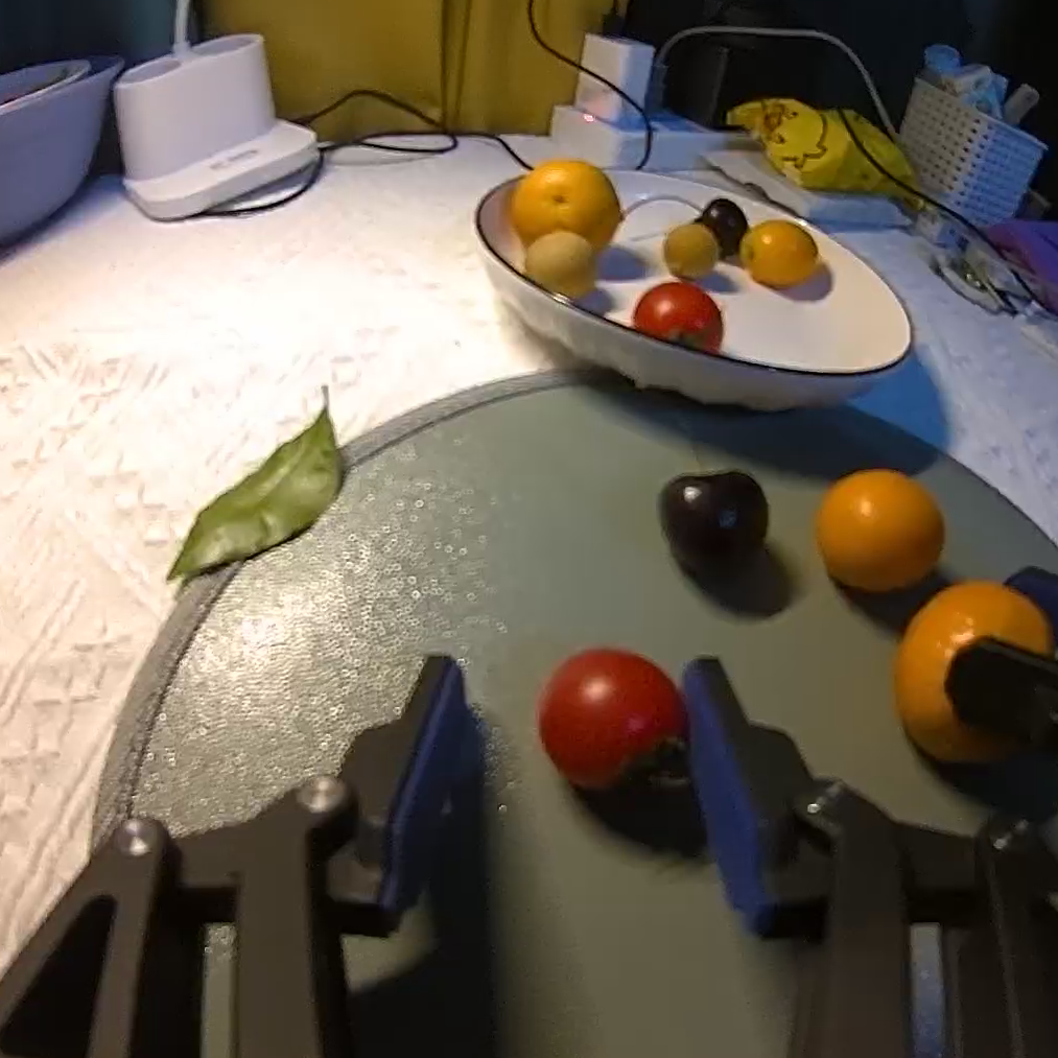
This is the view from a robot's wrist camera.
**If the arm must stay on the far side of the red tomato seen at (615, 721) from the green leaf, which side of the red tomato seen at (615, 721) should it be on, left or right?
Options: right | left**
right

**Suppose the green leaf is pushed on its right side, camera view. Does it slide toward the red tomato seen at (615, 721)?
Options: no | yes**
no

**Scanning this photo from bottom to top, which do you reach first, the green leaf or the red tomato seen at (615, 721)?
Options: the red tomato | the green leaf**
the red tomato

